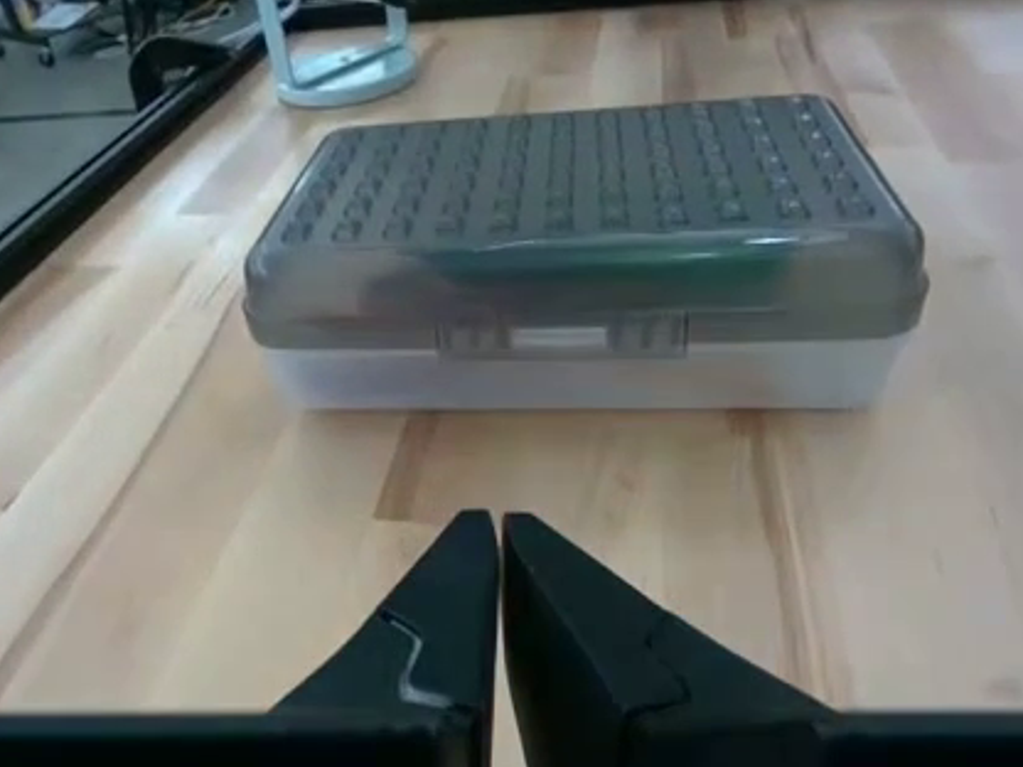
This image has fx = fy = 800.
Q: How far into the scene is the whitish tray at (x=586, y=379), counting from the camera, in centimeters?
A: It's 24.2 cm away.
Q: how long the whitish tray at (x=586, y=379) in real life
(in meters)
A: Probably 0.189 m.
